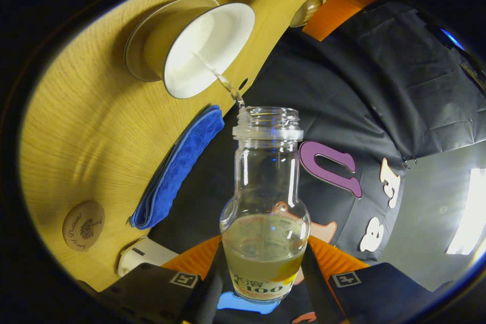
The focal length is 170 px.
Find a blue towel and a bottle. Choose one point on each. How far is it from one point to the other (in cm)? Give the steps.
Blue towel: pixel (207, 124), depth ~ 36.1 cm
Bottle: pixel (264, 217), depth ~ 9.0 cm
Gap in the image plane ~ 19.4 cm
Depth gap = 36.1 - 9.0 = 27.1 cm
Straight-line distance = sqrt(gap in the image plane**2 + depth gap**2) = sqrt(19.4**2 + 27.1**2) = 33.3 cm
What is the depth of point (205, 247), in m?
0.105
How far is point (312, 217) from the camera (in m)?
0.551
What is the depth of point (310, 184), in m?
0.585
